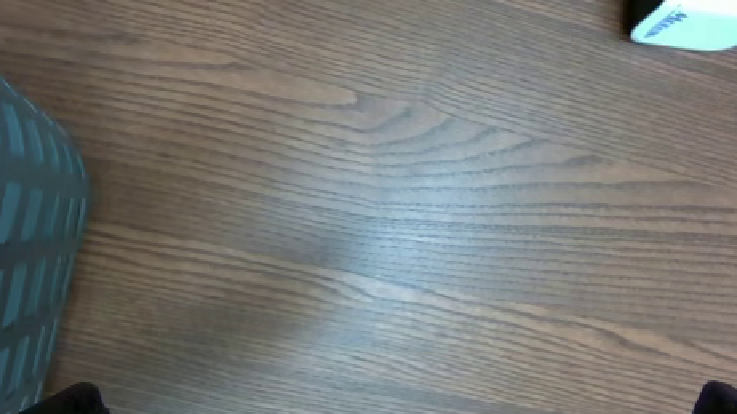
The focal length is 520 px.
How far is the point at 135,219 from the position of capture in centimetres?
33.6

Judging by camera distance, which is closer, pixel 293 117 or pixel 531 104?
pixel 293 117

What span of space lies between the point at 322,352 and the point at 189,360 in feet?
0.287

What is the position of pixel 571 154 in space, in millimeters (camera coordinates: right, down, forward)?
(149, -38, 384)

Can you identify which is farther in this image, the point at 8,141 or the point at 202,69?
the point at 202,69

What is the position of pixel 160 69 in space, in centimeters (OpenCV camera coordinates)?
(-13.6, -9.0, 34.3)

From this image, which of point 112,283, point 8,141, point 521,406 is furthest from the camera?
point 521,406

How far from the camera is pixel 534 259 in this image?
14.80 inches

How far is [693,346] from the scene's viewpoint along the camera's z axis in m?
0.393

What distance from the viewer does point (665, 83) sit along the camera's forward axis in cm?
39.8

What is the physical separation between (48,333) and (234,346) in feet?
0.359

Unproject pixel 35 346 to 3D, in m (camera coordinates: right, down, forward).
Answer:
(-0.167, 0.070, 0.255)

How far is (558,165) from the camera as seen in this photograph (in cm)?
38.2

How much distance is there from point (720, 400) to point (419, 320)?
11.04 inches

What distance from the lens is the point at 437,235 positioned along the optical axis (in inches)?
14.40

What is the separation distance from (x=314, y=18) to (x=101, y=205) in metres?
0.188

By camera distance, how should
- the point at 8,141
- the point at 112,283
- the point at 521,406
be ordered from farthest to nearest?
the point at 521,406 → the point at 112,283 → the point at 8,141

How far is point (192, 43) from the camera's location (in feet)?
1.138

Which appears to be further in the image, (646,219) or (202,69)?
(646,219)

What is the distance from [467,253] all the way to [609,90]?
16.4 cm

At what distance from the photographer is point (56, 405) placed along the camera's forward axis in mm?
81

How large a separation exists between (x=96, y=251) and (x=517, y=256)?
11.25 inches

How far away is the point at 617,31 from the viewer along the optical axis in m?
0.394
